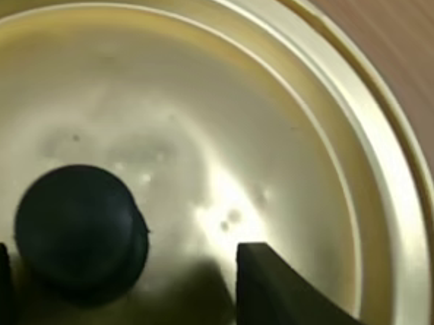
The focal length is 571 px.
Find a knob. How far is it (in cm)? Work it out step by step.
Position in the image: (82, 229)
Edges: (26, 262), (138, 209)
Size in pixels = √((138 − 26)² + (262 − 209)²) = 124 px
True size ≈ 2.2 cm
Depth = focal length × true size / size in pixels = 571 × 2.2 / 124 = 10.1 cm
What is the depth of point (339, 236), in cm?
13.1
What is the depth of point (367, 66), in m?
0.140
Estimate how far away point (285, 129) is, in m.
0.139
